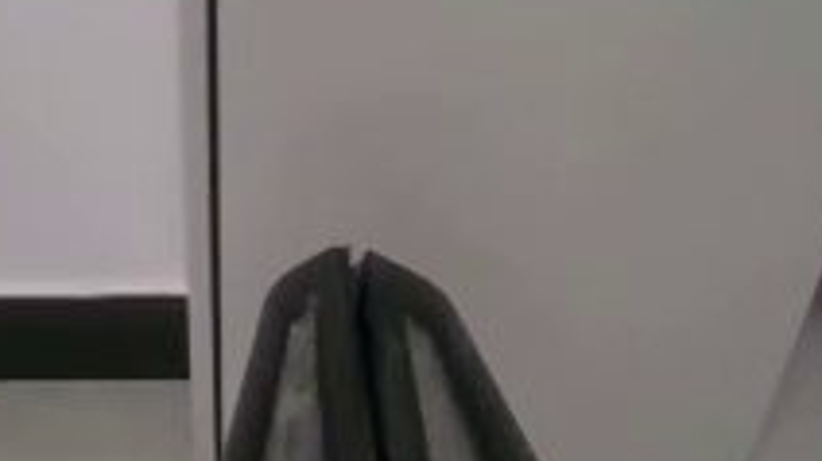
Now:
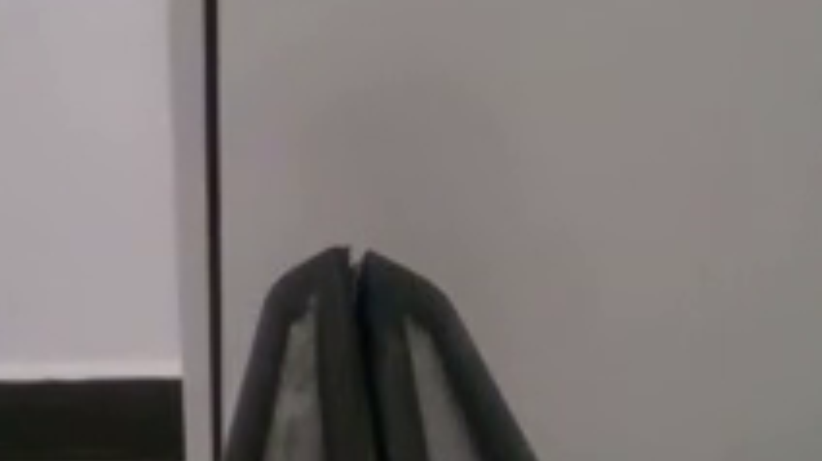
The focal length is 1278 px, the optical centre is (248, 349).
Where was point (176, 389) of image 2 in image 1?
[182, 307]
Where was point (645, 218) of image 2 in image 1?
[584, 81]
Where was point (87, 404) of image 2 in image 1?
[96, 319]
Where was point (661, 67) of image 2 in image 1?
out of view
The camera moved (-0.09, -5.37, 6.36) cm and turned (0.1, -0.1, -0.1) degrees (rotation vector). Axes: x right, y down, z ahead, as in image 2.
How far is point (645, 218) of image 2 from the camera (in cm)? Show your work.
In image 1: (584, 81)
Lens distortion: small
With the camera's turn undone = (584, 81) rotated by (-0.1, 0.1, 0.1) degrees = (587, 84)
Shift in y = 84 − 218 = -134 px
Pixels from centre = 84 − 349 = -265 px
Depth = (focal length × move down − pixels from centre × move ahead) ÷ shift = (1278 × (-5.37) − (-265) × 6.36) ÷ (-134) = (-6862.86 − (-1685.4)) ÷ (-134) = -5177.46 ÷ (-134) = 38.6 cm
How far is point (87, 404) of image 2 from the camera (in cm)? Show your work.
In image 1: (96, 319)
Lens distortion: small
With the camera's turn undone = (96, 319) rotated by (-0.1, 0.1, 0.1) degrees = (98, 321)
Shift in y = 321 − 404 = -83 px
Pixels from centre = 321 − 349 = -28 px
Depth = (focal length × move down − pixels from centre × move ahead) ÷ shift = (1278 × (-5.37) − (-28) × 6.36) ÷ (-83) = (-6862.86 − (-178.08)) ÷ (-83) = -6684.78 ÷ (-83) = 80.5 cm
